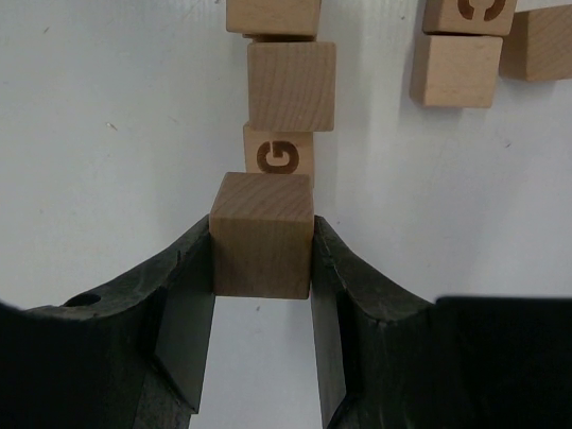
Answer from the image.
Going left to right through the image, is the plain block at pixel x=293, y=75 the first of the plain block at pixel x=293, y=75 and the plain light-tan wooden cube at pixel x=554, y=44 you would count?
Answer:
yes
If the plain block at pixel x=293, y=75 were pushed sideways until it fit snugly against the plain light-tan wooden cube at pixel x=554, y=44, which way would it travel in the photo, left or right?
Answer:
right
